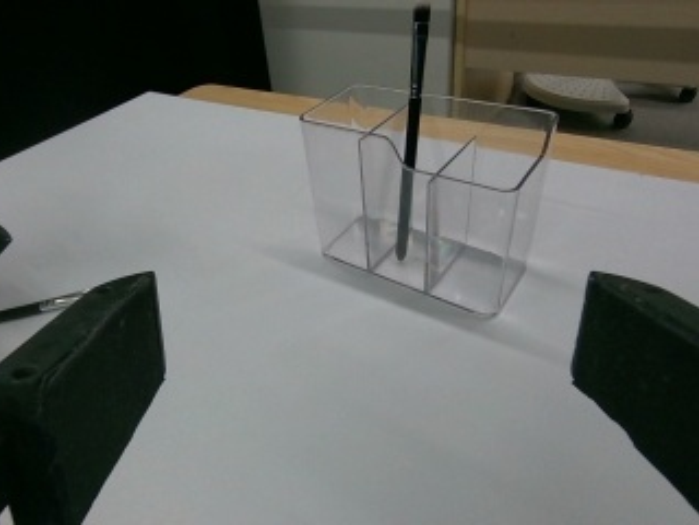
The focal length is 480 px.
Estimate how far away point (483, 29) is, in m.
1.340
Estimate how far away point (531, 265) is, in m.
0.301
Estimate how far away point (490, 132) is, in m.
0.266
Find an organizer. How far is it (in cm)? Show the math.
Position in the image: (477, 169)
Edges: (395, 280), (433, 96)
Span in pixels = sqrt((433 - 395)^2 + (280 - 96)^2) = 188 px
Physical span: about 11.2 cm
Distance from the camera = focal length * physical span / span in pixels = 480 * 11.2 / 188 = 28.6 cm
